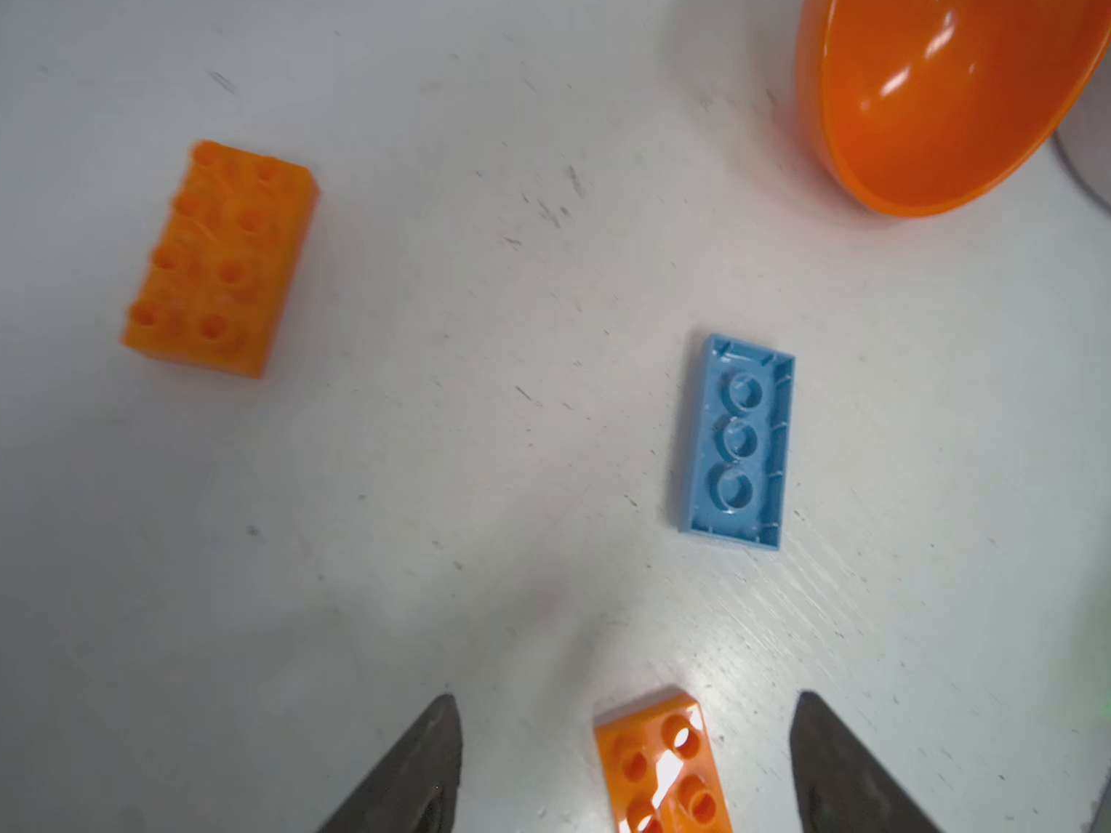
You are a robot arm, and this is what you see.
Measured along its longest side, the orange brick at (208, 307) is about 6.2 centimetres.
Between the orange bowl and the orange brick at (208, 307), the greater distance from the camera belongs to the orange bowl.
